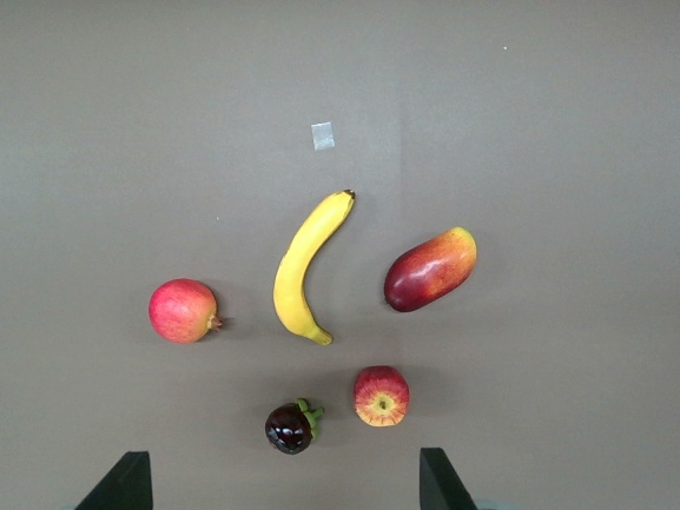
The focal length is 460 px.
Operator: From this view, does the apple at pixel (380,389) appear narrower than 5 in? Answer yes or no.
Robot: Yes
Operator: Could you work out how the banana at pixel (328,217) must move to reach the apple at pixel (380,389), in terms of the camera's left/right, up/down and forward/back? Give it in inches. Roughly is fine. Use signs: + is right and down and forward.
Robot: +2, +8, +0
Operator: When the apple is moved to the pinkish-red round fruit at pixel (184,305), does it go right or left in the photo?
Robot: left
Operator: Is the pinkish-red round fruit at pixel (184,305) more than 6.8 in wide from edge to edge? Answer yes or no.
Robot: No
Operator: Which direction in the image, down or up, should the pinkish-red round fruit at pixel (184,305) be moved toward the apple?
Robot: down
